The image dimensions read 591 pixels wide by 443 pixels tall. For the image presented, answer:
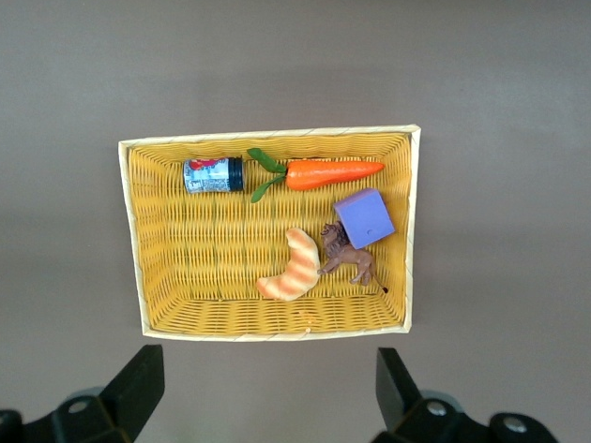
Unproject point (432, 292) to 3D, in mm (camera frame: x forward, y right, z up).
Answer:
(569, 217, -113)

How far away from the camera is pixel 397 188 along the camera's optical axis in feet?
1.666

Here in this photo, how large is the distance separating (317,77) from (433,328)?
1.403 feet

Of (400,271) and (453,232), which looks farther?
(453,232)

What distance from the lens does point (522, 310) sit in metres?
0.574

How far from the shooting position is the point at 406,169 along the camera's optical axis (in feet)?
1.592

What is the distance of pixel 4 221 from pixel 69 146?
0.158 metres

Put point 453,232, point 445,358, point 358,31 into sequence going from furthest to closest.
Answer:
point 445,358 > point 453,232 > point 358,31

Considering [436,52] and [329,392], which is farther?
[329,392]

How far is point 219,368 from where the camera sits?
59.4 centimetres

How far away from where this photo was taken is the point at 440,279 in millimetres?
565

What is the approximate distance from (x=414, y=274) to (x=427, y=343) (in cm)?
12.0

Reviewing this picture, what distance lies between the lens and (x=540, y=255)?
0.558 metres

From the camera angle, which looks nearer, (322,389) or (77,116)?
(77,116)

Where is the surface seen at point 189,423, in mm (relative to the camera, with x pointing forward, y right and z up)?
(612, -181, -345)

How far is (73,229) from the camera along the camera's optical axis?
0.551m

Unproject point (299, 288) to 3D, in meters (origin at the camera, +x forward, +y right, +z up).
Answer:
(0.532, 0.006, -0.099)

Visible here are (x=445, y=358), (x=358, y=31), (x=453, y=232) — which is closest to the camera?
(x=358, y=31)

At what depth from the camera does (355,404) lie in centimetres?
60.6

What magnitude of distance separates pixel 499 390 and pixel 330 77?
57.4 cm

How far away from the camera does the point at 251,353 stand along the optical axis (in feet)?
1.932

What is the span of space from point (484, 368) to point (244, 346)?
398mm

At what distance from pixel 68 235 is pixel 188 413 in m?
0.350
